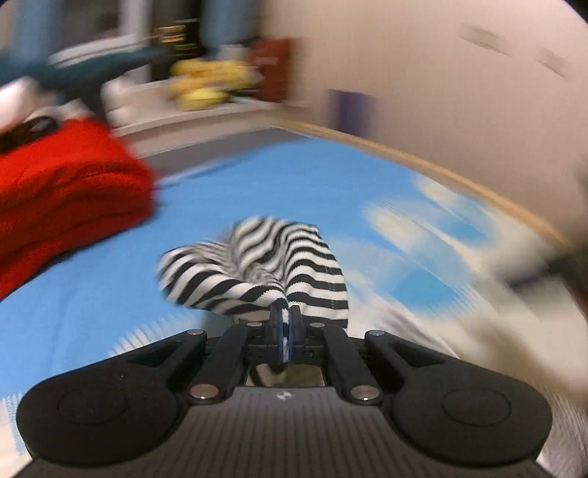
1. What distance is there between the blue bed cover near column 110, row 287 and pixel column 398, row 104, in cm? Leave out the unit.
133.5
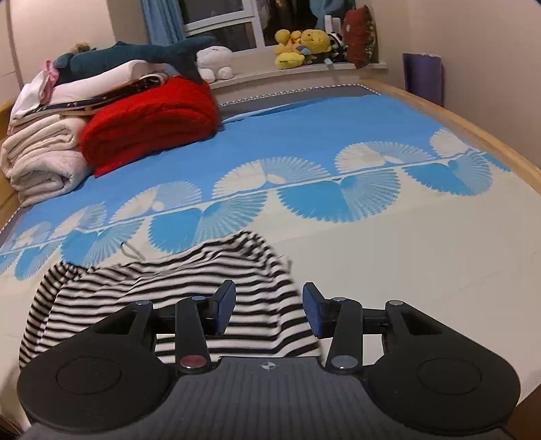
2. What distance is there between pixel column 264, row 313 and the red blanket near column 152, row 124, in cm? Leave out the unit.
81.1
